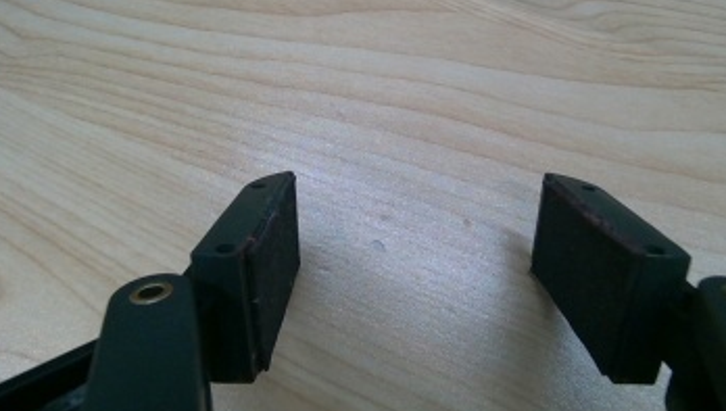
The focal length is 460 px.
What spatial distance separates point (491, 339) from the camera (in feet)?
0.32

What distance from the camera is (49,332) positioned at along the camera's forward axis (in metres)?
0.10

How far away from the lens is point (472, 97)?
0.425 feet

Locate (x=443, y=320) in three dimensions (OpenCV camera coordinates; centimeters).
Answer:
(1.8, 2.5, 10.0)

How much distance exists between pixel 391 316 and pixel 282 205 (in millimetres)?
36

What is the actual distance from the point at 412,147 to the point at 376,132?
0.01m

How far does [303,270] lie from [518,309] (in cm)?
5.0

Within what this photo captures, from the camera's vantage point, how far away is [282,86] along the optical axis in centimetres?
13.3

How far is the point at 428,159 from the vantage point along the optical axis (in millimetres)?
120

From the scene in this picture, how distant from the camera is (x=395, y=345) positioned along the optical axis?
0.10m

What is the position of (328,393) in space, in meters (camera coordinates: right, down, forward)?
(-0.007, 0.038, 0.094)

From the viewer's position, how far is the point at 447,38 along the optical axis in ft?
0.46

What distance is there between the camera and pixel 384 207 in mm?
114

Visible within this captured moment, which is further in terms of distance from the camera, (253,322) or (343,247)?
(343,247)

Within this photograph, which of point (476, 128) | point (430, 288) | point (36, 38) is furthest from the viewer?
point (36, 38)

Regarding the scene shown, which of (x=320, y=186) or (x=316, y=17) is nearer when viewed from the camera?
(x=320, y=186)

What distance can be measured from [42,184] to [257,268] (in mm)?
85

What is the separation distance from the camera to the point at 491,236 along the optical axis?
0.358ft

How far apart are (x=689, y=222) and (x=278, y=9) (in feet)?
0.44

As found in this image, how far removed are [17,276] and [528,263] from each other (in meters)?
0.12

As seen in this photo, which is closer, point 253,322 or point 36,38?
point 253,322

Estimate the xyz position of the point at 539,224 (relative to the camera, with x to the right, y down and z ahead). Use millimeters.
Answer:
(38, 4, 96)

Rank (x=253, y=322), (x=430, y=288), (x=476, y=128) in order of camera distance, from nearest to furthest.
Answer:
(x=253, y=322)
(x=430, y=288)
(x=476, y=128)
